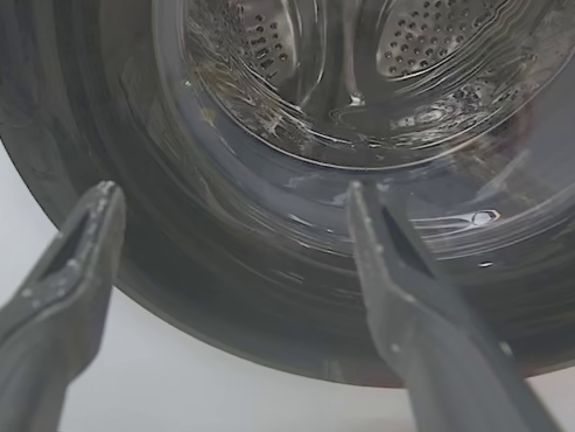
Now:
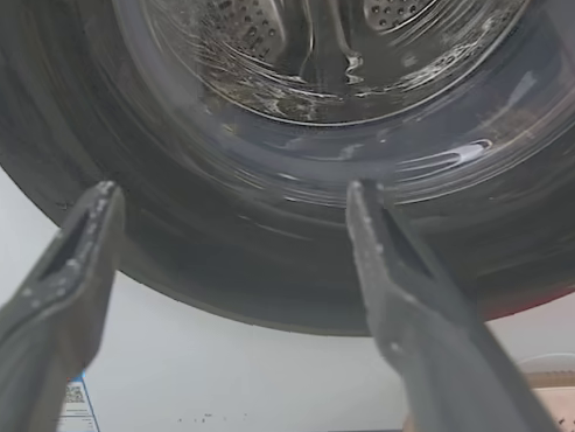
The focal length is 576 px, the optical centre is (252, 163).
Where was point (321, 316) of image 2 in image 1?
[287, 352]
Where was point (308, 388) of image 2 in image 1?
[257, 415]
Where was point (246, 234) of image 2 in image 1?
[231, 258]
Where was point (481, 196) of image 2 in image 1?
[465, 265]
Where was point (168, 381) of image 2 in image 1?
[120, 384]
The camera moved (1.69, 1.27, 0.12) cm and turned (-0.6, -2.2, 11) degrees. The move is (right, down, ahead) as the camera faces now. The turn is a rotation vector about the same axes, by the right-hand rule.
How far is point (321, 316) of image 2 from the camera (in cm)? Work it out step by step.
Match in image 1: (287, 352)
Lens distortion: small
Without the rotation = (287, 352) rotated by (0.6, 2.2, -11) degrees = (344, 334)
Shift in x = 344 − 321 = 23 px
Pixels from centre = 344 − 252 = 92 px
Depth = (focal length × move right − pixels from centre × move ahead) ÷ shift = (576 × 1.69 − 92 × 0.12) ÷ 23 = (973.44 − 11.04) ÷ 23 = 962.4 ÷ 23 = 41.8 cm
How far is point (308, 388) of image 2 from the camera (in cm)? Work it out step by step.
Match in image 1: (257, 415)
Lens distortion: small
Without the rotation = (257, 415) rotated by (0.6, 2.2, -11) degrees = (326, 401)
Shift in x = 326 − 308 = 18 px
Pixels from centre = 326 − 252 = 74 px
Depth = (focal length × move right − pixels from centre × move ahead) ÷ shift = (576 × 1.69 − 74 × 0.12) ÷ 18 = (973.44 − 8.88) ÷ 18 = 964.56 ÷ 18 = 53.6 cm
